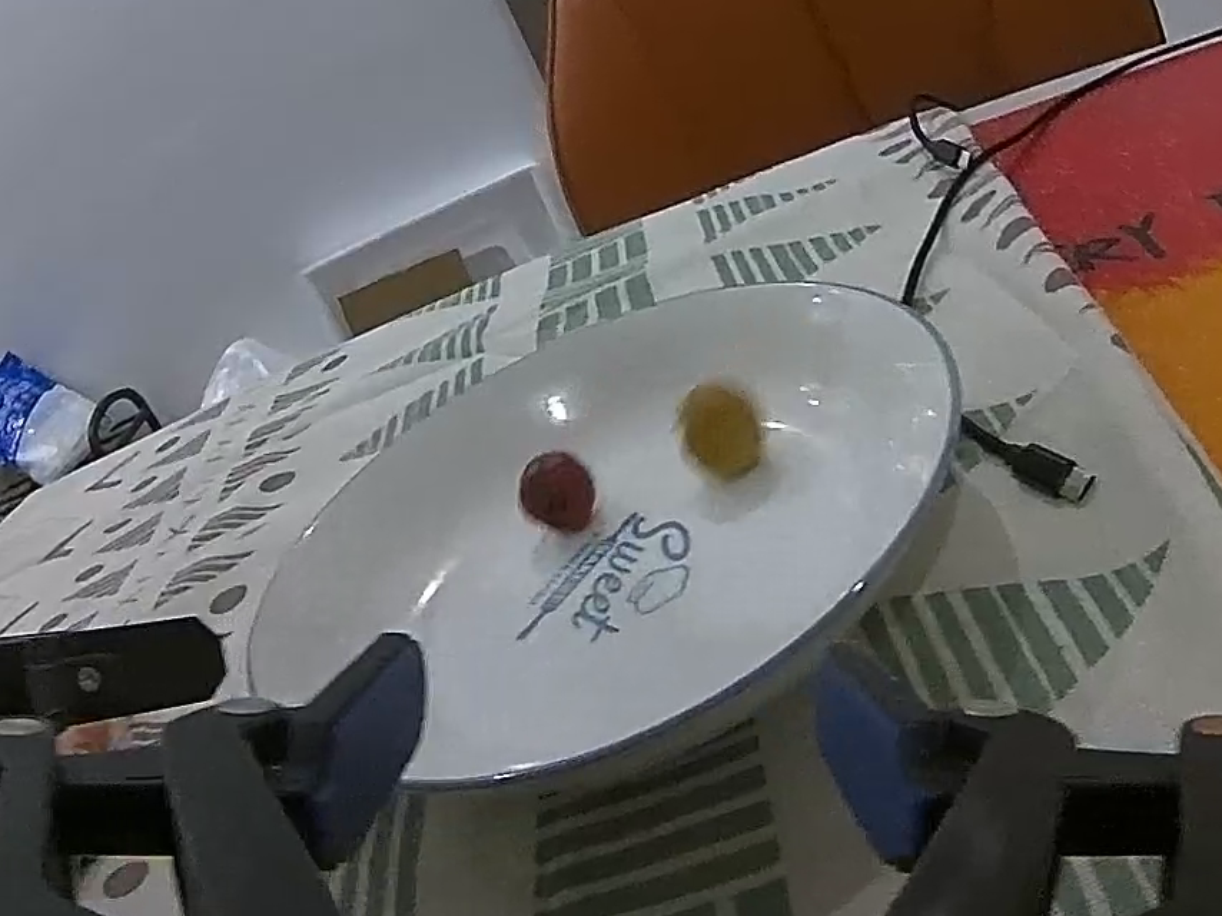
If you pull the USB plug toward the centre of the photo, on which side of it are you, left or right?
left
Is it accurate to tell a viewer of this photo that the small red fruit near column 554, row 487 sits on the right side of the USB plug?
no
